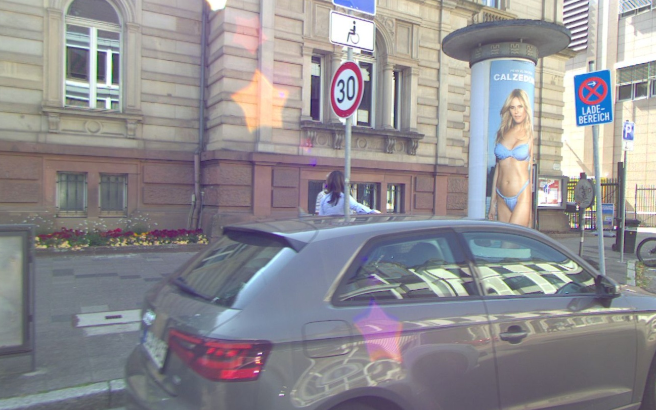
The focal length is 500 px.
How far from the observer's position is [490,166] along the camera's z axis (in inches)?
363

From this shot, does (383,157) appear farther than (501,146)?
Yes

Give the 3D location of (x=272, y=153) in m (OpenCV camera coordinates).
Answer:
(-1.25, -1.11, 11.34)

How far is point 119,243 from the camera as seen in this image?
10006 millimetres

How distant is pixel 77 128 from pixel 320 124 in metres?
5.36

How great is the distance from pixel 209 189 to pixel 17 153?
3864mm

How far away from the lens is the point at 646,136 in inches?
1019

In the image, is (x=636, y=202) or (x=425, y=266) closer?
(x=425, y=266)

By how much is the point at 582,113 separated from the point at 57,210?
33.8 ft

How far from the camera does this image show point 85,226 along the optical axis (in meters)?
10.9

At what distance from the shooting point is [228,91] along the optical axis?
36.5 feet

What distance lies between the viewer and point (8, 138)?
404 inches

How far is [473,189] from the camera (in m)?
9.41

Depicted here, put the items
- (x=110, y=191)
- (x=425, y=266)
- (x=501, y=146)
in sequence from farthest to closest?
(x=110, y=191) > (x=501, y=146) > (x=425, y=266)

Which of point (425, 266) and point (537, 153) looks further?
point (537, 153)

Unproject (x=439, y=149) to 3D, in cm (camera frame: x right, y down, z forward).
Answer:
(317, -151, 1398)

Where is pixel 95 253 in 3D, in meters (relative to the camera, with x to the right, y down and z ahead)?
(-4.42, 0.89, 9.59)

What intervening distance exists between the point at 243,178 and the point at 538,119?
12.1m

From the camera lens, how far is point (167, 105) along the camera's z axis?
11.8 meters

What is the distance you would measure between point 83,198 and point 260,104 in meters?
4.42

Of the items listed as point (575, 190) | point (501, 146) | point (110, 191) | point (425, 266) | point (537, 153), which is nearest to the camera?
point (425, 266)

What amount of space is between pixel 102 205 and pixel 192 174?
6.84 ft

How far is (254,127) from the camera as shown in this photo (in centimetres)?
1149
